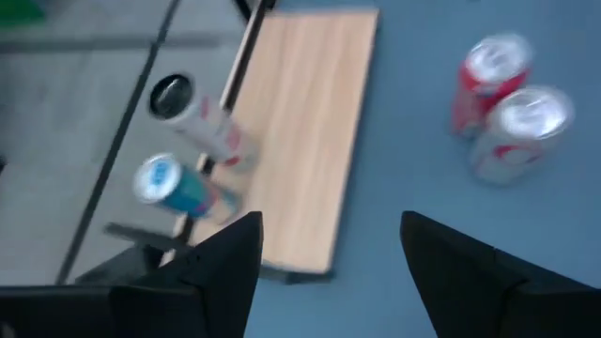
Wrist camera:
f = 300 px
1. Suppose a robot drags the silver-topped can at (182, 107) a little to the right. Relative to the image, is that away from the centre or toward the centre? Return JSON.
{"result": "toward the centre"}
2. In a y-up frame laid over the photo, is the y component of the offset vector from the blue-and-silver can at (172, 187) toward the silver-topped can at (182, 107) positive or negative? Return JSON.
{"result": "positive"}
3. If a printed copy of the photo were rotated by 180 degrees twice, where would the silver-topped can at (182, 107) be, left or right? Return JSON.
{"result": "left"}
